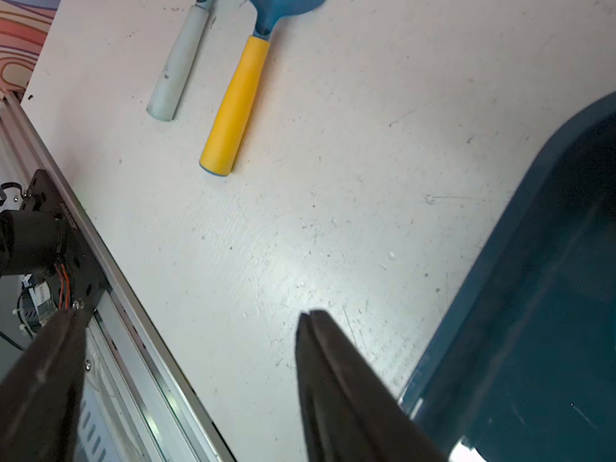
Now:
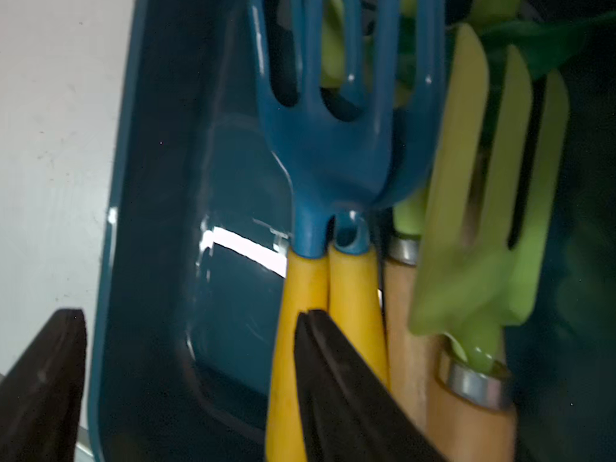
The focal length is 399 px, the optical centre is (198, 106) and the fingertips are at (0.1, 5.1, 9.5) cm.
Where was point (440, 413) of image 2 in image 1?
out of view
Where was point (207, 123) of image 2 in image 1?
[533, 287]
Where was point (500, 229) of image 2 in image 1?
out of view
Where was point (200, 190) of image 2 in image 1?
[498, 353]
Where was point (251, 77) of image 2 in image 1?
out of view
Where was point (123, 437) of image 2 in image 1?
out of view
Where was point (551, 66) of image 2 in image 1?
out of view
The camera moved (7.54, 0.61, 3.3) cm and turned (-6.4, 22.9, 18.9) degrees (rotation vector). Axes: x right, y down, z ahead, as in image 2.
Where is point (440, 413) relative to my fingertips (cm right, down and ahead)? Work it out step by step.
Match in image 1: out of view, so can't triangulate
Depth by eye ≈ 13.6 cm
Right of the camera ≈ 8.3 cm
Down from the camera ≈ 9.8 cm
Offset = (right, down, depth) - fingertips = (8.3, 9.8, 13.6) - (0.1, 5.1, 9.5) = (8.2, 4.7, 4.1) cm
Would closing now pinch that exact spot? no
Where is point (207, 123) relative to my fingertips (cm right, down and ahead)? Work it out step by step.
Match in image 1: (533, 287)
Lens distortion: small
Without the rotation = (533, 287) rotated by (6.4, -22.9, -18.9) degrees = (340, 137)
Disparity in x = 340 - 207 = 133 px
Pixels from centre = 340 - 198 = 142 px
Depth = (focal length × move right - pixels from centre × move ahead) / disparity = (399 × 7.54 - 142 × 3.3) / 133 = (3008.46 - 468.6) / 133 = 2539.86 / 133 = 19.1 cm
Right of the camera = (x - centre x) × depth / focal length = (207 - 198) × 19.1 / 399 = 0.4 cm
Down from the camera = (y - centre y) × depth / focal length = (123 - 106) × 19.1 / 399 = 0.8 cm
Offset = (right, down, depth) - fingertips = (0.4, 0.8, 19.1) - (0.1, 5.1, 9.5) = (0.3, -4.3, 9.6) cm
Would closing now pinch that exact spot? no
